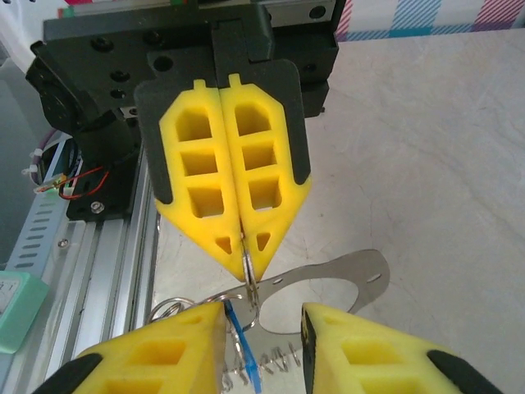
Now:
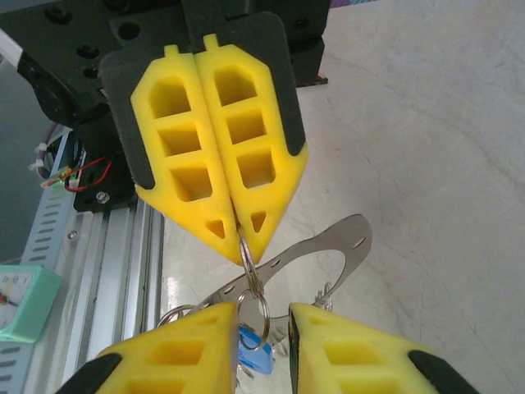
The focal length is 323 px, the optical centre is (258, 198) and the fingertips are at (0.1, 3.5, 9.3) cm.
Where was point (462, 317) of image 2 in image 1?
[447, 344]
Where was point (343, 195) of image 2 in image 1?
[336, 220]
